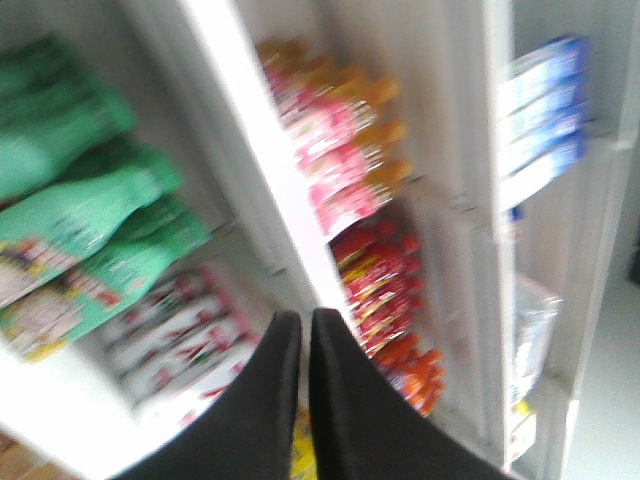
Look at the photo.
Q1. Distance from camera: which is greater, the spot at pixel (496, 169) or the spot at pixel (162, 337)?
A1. The spot at pixel (162, 337).

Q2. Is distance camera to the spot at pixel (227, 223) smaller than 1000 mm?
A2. Yes.

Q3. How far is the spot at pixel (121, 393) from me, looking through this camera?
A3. 711 mm.

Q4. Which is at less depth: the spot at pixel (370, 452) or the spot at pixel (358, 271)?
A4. The spot at pixel (370, 452).

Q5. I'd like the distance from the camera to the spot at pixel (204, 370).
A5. 722 mm.

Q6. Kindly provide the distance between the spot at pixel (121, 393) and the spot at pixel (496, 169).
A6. 590 mm.

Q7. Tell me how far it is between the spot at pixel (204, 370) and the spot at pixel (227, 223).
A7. 242 mm.

